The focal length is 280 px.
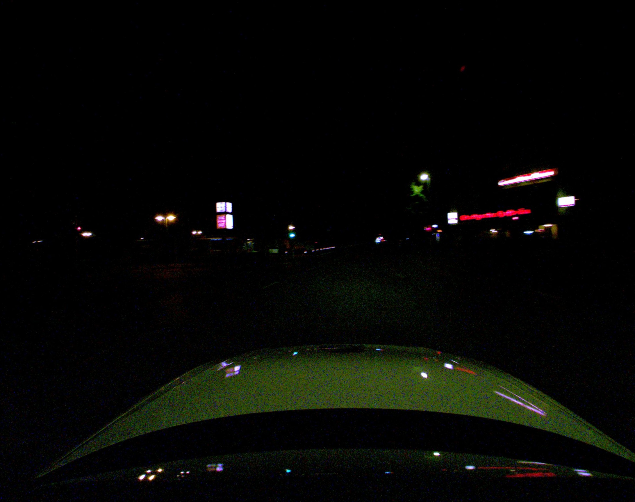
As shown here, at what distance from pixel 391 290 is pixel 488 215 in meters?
25.6

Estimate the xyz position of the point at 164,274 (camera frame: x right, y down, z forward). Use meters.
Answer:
(-8.62, 1.31, 16.73)

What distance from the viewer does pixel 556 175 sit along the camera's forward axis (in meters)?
22.8

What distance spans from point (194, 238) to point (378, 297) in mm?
44995

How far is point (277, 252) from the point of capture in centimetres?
4269

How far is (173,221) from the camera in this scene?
24475mm

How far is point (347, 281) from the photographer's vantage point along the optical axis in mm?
10981

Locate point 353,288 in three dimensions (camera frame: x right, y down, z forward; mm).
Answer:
(1180, 1206, 9072)

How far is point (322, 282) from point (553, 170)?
24940 millimetres

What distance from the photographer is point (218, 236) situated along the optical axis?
4782cm

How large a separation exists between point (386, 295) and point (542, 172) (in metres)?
25.4

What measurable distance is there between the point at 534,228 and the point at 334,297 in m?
28.5

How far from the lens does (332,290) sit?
8.89m

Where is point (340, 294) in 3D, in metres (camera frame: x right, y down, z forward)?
(0.69, 1.24, 8.17)

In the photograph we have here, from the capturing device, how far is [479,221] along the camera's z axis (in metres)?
29.2

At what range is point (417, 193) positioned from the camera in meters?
30.0

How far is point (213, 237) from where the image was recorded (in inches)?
1882

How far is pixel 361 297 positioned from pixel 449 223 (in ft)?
117
